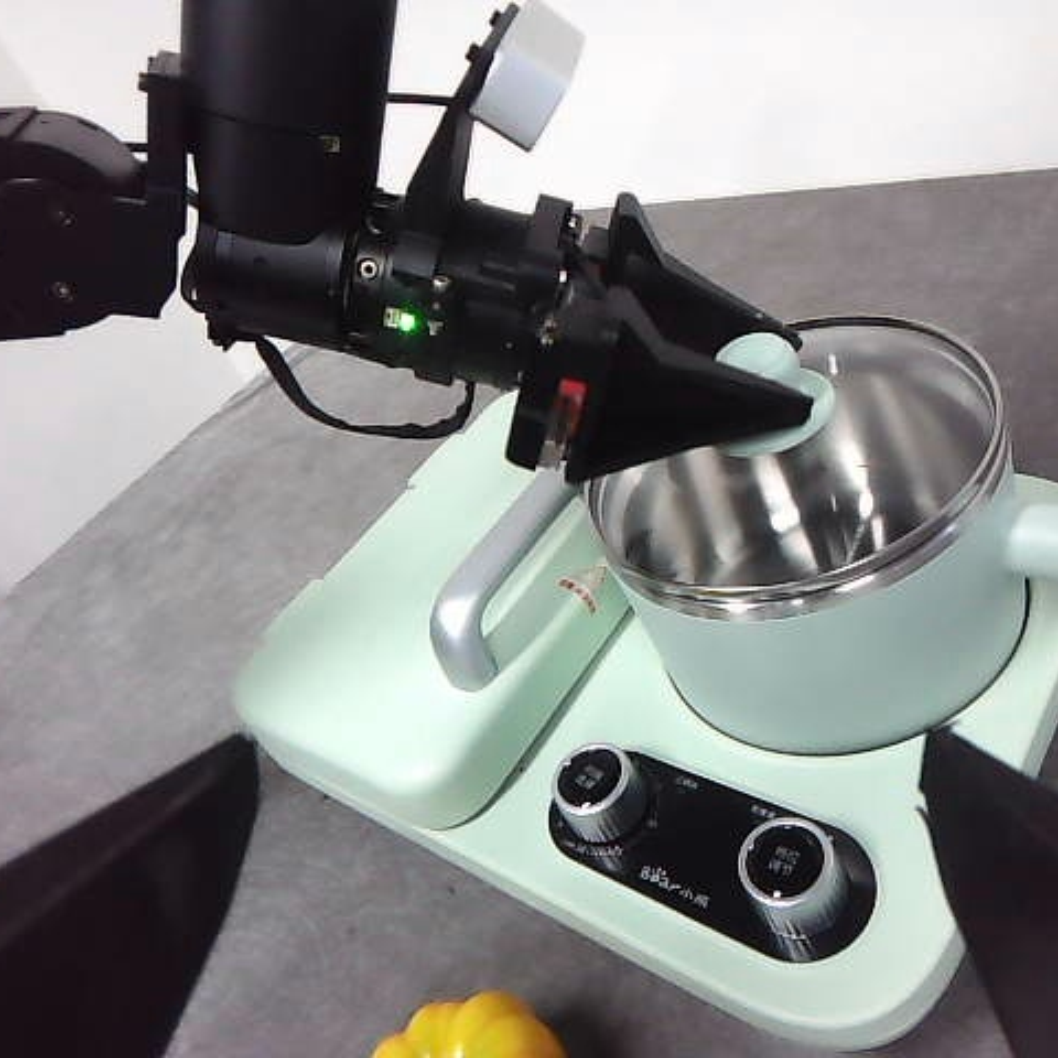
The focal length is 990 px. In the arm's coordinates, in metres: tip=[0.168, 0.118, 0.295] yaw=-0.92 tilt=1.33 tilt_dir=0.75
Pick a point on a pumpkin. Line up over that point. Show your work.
Pumpkin: at (486, 1026)
Where the gripper would land: below the picture
Offset right in the picture ≈ -0.136 m
Offset up in the picture ≈ 0.104 m
Picture right, in the arm's axes = (cos(yaw), sin(yaw)) = (cos(-0.92), sin(-0.92)) = (0.606, -0.796)
Picture up, in the arm's axes = (-sin(yaw), cos(yaw)) = (0.796, 0.606)
Move = offset right * picture right + offset up * picture up = -0.136 * (0.606, -0.796) + 0.104 * (0.796, 0.606) = (0.000, 0.171) m
Goal = tip + move = (0.168, 0.118) + (0.000, 0.171) = (0.168, 0.289) m
Distance to move = sqrt(0.000^2 + 0.171^2) = 0.171 m
Lined up before the move (within 0.02 m)? 0.171 >= 0.02, so no
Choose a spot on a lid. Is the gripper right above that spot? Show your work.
Lid: at (935, 417)
Where the gripper would land: below the picture
Offset right in the picture ≈ 0.085 m
Offset up in the picture ≈ 0.246 m
Picture right, in the arm's axes = (cos(yaw), sin(yaw)) = (cos(-0.92), sin(-0.92)) = (0.606, -0.796)
Picture up, in the arm's axes = (-sin(yaw), cos(yaw)) = (0.796, 0.606)
Move = offset right * picture right + offset up * picture up = 0.085 * (0.606, -0.796) + 0.246 * (0.796, 0.606) = (0.247, 0.081) m
Goal = tip + move = (0.168, 0.118) + (0.247, 0.081) = (0.415, 0.199) m
Distance to move = sqrt(0.247^2 + 0.081^2) = 0.260 m
Lined up (within 0.02 m)? 0.260 >= 0.02, so no
